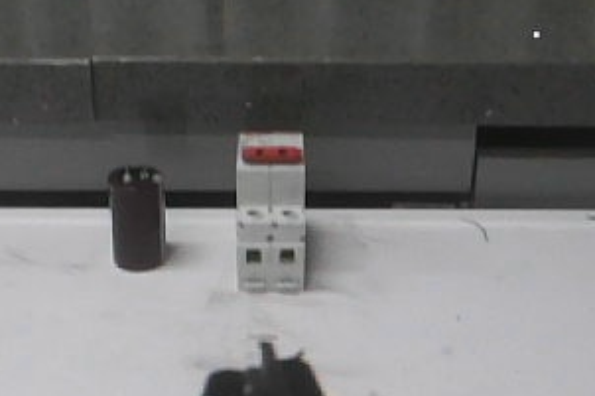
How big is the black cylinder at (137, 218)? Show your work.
Actual size ≈ 5.6 cm
Edges: (134, 168), (141, 270)
Apparent size = √((141 - 134)² + (270 - 168)²) = 102 px
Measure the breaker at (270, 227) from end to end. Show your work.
Actual size ≈ 8.4 cm
Edges: (270, 132), (270, 290)
Apparent size = 290 - 132 = 158 px
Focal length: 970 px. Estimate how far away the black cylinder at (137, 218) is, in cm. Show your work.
Depth = focal length × actual size / apparent size = 970 × 5.6 / 102 = 53.3 cm
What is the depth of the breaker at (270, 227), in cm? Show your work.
Depth = focal length × actual size / apparent size = 970 × 8.4 / 158 = 51.6 cm
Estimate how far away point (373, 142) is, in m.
0.58
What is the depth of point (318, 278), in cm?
52.3
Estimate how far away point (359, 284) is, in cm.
51.6
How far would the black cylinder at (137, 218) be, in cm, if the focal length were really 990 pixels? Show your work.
Depth = focal length × actual size / apparent size = 990 × 5.6 / 102 = 54.4 cm
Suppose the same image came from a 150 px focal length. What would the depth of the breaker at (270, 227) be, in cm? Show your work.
Depth = focal length × actual size / apparent size = 150 × 8.4 / 158 = 8.0 cm
